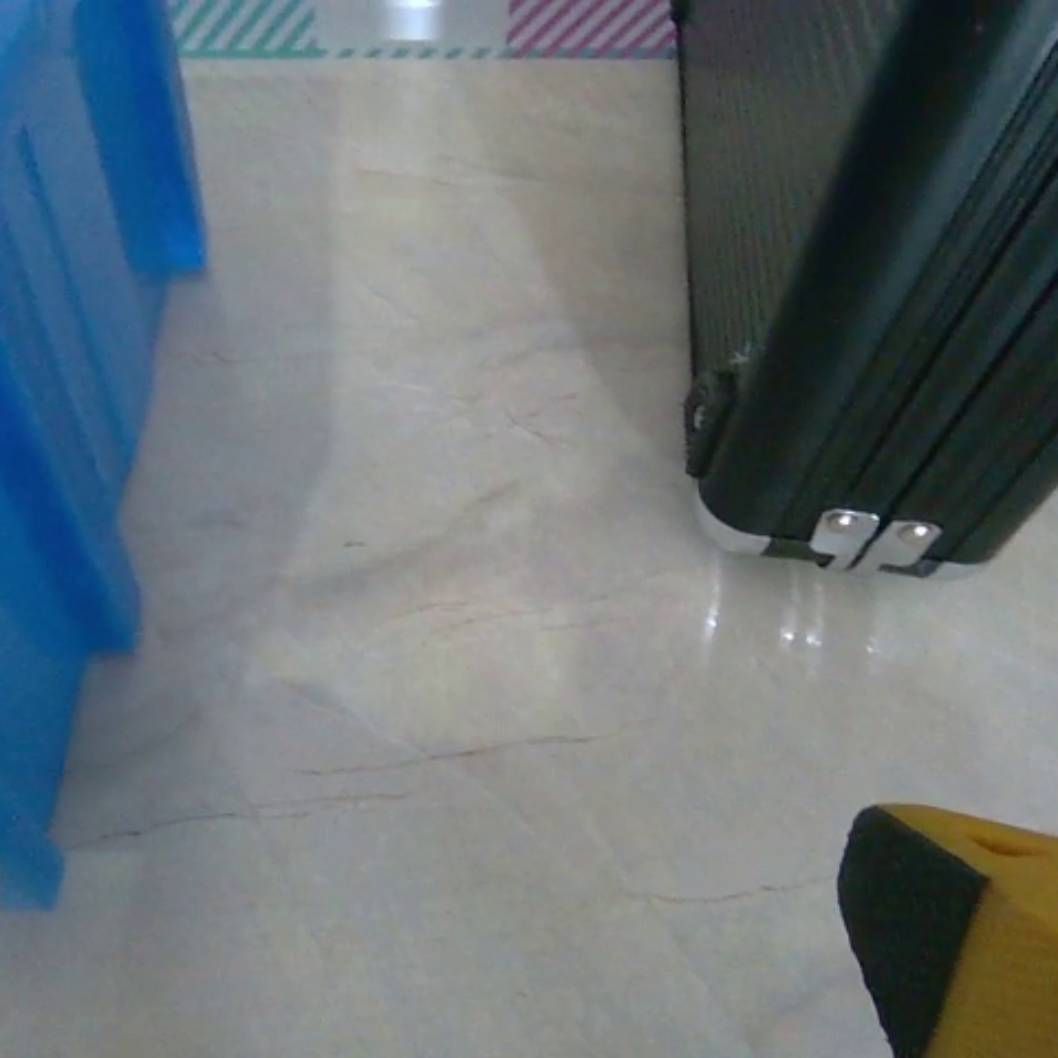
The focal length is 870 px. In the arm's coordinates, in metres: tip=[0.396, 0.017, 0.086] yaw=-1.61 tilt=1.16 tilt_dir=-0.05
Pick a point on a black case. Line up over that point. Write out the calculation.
Black case: at (904, 164)
Spot straight below the gripper: (408, 1007)
Offset right in the picture ~ 0.071 m
Offset up in the picture ~ 0.089 m
Picture right, in the arm's axes = (cos(yaw), sin(yaw)) = (cos(-1.61), sin(-1.61)) = (-0.039, -0.999)
Picture up, in the arm's axes = (-sin(yaw), cos(yaw)) = (0.999, -0.039)
Move = offset right * picture right + offset up * picture up = 0.071 * (-0.039, -0.999) + 0.089 * (0.999, -0.039) = (0.086, -0.074) m
Target = tip + move = (0.396, 0.017) + (0.086, -0.074) = (0.482, -0.057) m
Length of the move = sqrt(0.086**2 + (-0.074)**2) = 0.113 m
Lined up to begin with (within 0.02 m)? 0.113 >= 0.02, so no
